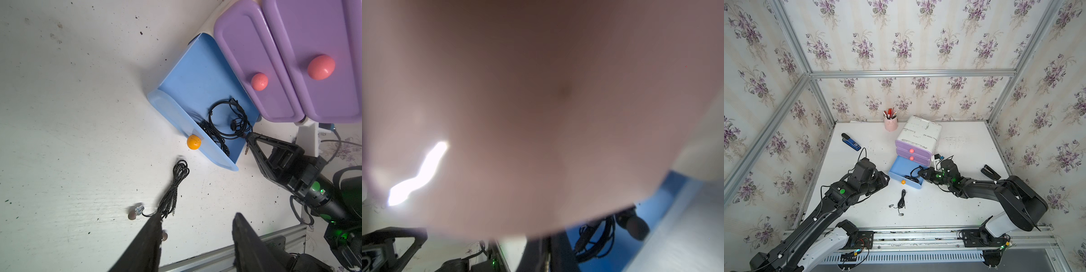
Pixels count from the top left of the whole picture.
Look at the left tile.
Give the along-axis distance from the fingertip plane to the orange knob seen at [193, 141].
5.5 in.
